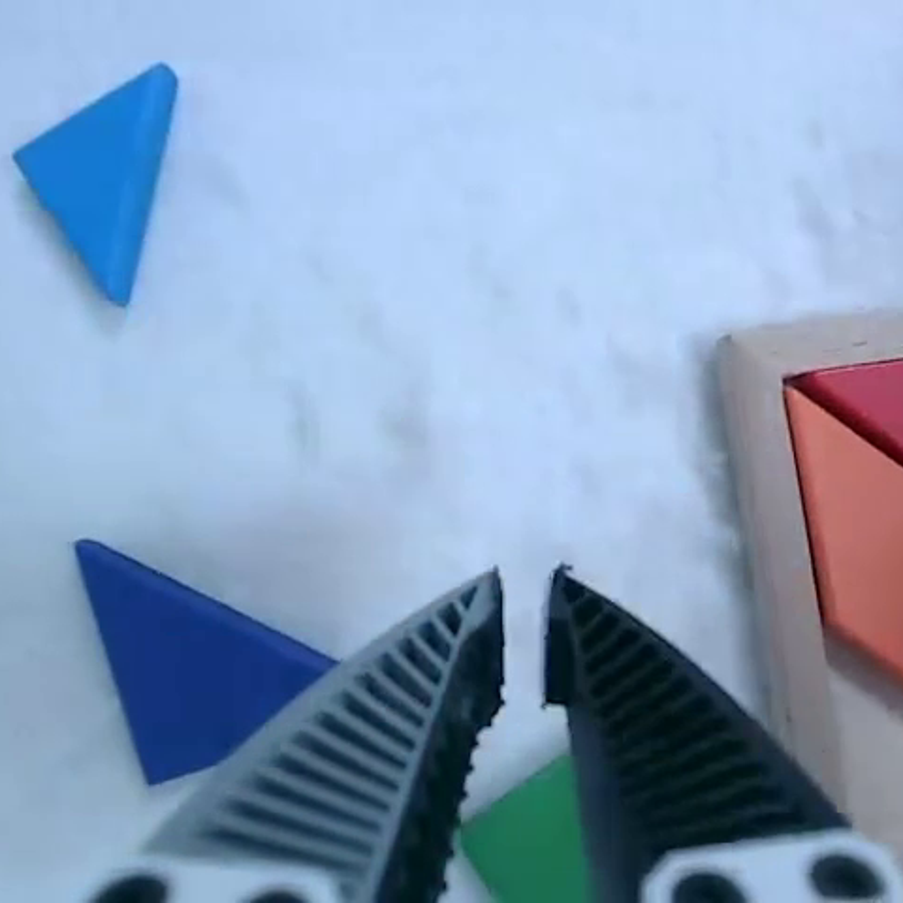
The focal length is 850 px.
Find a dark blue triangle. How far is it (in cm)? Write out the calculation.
Position in the image: (185, 659)
Edge pixels: (134, 747), (209, 597)
Apparent size = √((209 − 134)² + (747 − 597)²) = 168 px
True size ≈ 3.0 cm
Distance = focal length × true size ÷ apparent size = 850 × 3.0 ÷ 168 = 15.2 cm
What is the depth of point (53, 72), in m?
0.169
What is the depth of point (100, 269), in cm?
15.9
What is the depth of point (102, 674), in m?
0.163
